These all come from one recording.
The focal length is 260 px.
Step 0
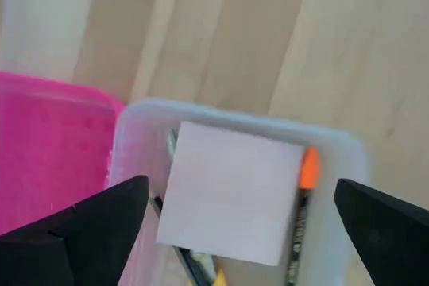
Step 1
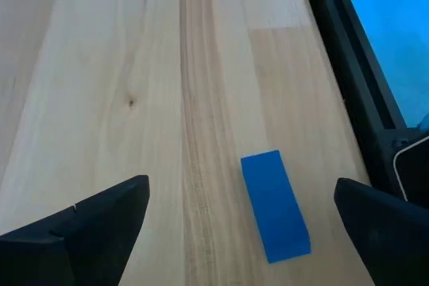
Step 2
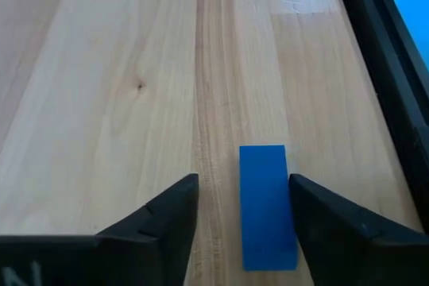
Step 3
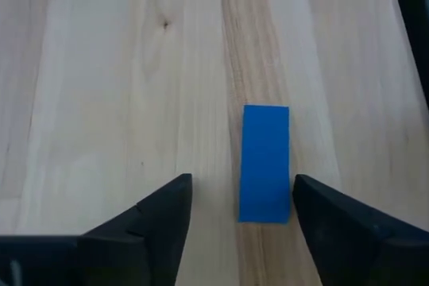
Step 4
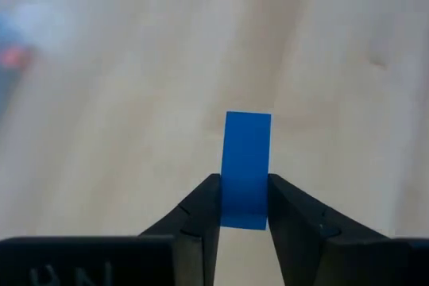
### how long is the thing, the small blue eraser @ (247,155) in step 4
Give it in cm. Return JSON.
{"answer_cm": 4.9}

